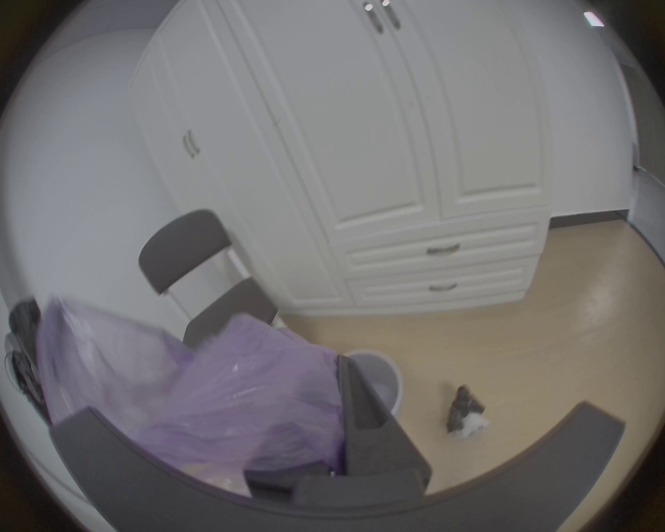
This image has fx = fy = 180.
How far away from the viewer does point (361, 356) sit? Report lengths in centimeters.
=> roughly 49.7 cm
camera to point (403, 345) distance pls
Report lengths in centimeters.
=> roughly 68.9 cm
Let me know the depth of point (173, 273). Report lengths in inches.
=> roughly 22.1 in
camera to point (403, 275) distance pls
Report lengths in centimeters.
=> roughly 67.0 cm
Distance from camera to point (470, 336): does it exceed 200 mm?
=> yes
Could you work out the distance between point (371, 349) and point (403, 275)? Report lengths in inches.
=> roughly 13.7 in
